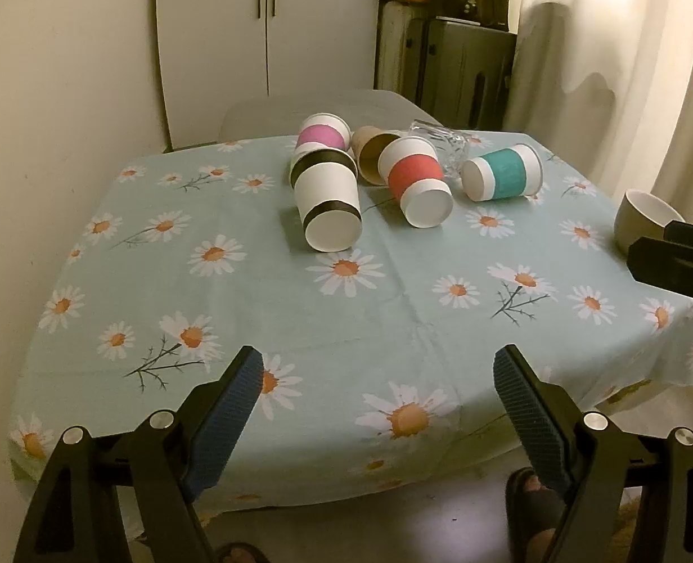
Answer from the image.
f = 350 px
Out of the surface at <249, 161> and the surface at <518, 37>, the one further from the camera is the surface at <518, 37>.
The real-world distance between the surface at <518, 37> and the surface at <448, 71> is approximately 12 inches.
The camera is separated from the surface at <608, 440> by 2 inches.
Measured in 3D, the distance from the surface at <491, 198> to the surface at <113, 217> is 19 inches.
